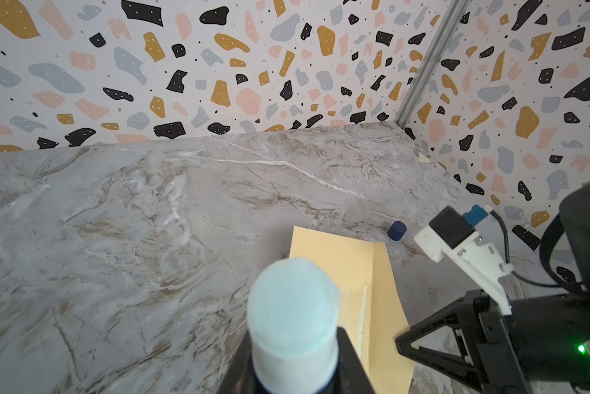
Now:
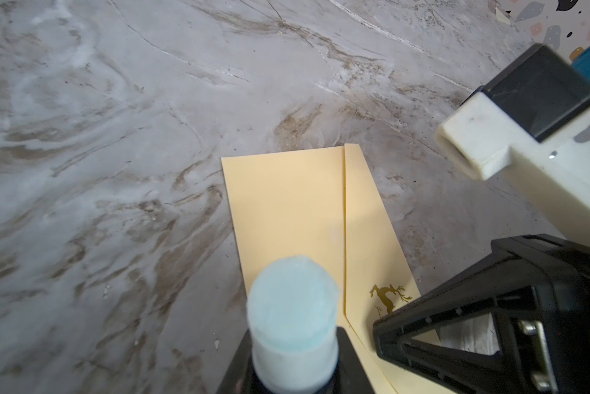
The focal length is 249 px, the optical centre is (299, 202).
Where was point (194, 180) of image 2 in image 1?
[238, 297]
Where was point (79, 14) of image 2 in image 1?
[182, 215]
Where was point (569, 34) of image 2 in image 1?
[471, 164]
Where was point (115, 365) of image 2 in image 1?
[211, 388]
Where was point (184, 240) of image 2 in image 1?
[236, 329]
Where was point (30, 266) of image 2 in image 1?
[175, 344]
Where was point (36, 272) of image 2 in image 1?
[177, 347]
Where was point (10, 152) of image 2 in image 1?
[162, 292]
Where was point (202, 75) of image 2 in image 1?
[239, 238]
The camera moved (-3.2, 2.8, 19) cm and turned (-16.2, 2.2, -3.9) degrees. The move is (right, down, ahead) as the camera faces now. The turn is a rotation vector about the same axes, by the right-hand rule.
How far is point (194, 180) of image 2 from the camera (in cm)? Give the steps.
In image 1: (238, 297)
Lens distortion: small, but non-square pixels can throw off triangulation
Depth by eye ≈ 15.8 cm
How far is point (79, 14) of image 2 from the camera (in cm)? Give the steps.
In image 1: (182, 215)
Lens distortion: small, but non-square pixels can throw off triangulation
Depth by eye ≈ 18.9 cm
